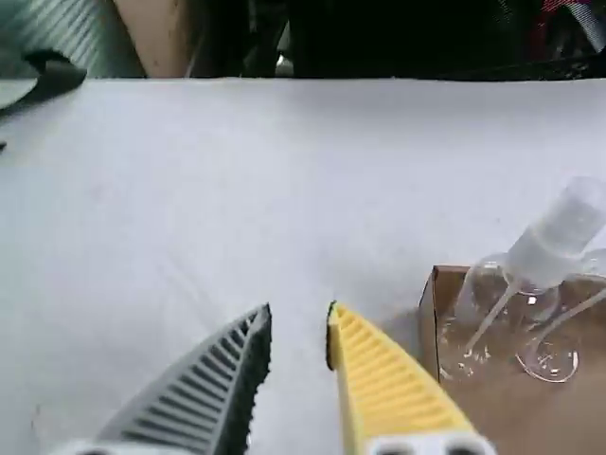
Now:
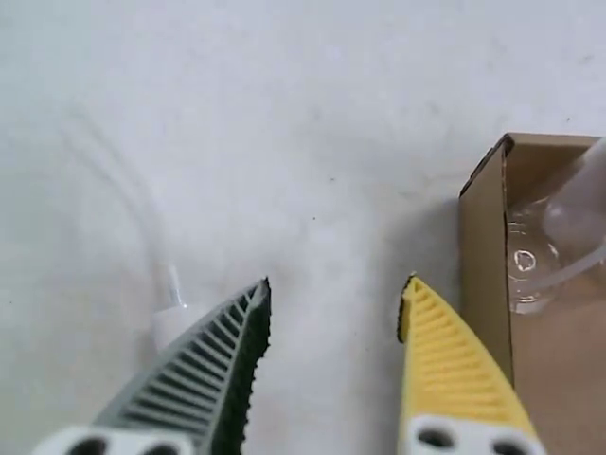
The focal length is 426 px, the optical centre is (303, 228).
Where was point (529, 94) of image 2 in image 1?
[464, 238]
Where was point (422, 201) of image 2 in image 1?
[394, 310]
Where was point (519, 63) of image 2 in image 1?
[456, 217]
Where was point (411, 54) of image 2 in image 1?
[384, 213]
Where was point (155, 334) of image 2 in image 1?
hidden
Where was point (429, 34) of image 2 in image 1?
[395, 200]
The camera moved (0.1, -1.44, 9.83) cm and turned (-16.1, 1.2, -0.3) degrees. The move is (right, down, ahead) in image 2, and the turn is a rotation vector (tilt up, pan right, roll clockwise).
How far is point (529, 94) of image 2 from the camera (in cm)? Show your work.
Match in image 1: (464, 238)
Lens distortion: small
With the camera's turn undone = (464, 238) rotated by (16.1, -1.2, 0.3) degrees = (459, 117)
Shift in x = 459 - 529 = -70 px
Pixels from centre = 459 - 303 = 156 px
Depth = (focal length · move right - pixels from centre · move ahead) / shift = (426 · 0.1 - 156 · 9.83) / (-70) = (42.6 - 1533.48) / (-70) = -1490.88 / (-70) = 21.3 cm
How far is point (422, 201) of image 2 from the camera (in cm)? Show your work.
Match in image 1: (394, 310)
Lens distortion: small
With the camera's turn undone = (394, 310) rotated by (16.1, -1.2, 0.3) degrees = (383, 190)
Shift in x = 383 - 422 = -39 px
Pixels from centre = 383 - 303 = 80 px
Depth = (focal length · move right - pixels from centre · move ahead) / shift = (426 · 0.1 - 80 · 9.83) / (-39) = (42.6 - 786.4) / (-39) = -743.8 / (-39) = 19.1 cm
